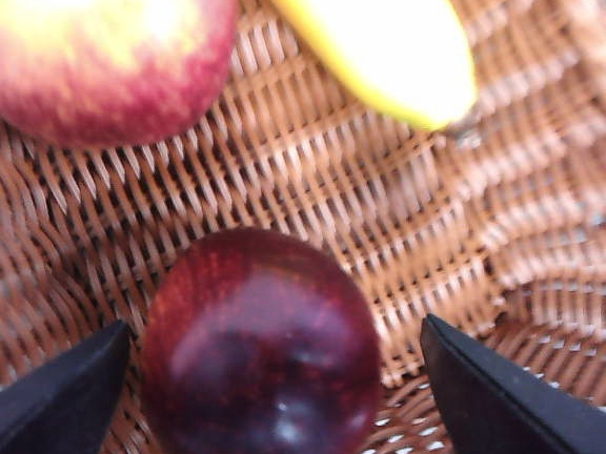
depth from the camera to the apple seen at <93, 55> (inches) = 3.9
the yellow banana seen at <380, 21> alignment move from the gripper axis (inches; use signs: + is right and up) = [1.1, 2.9]
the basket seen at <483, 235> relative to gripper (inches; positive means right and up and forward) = [2.8, 0.2, 2.0]
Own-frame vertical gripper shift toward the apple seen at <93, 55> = up
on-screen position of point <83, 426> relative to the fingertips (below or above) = below
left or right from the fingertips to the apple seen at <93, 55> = left
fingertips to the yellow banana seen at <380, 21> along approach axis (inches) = 1.4
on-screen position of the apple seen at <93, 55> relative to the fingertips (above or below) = above
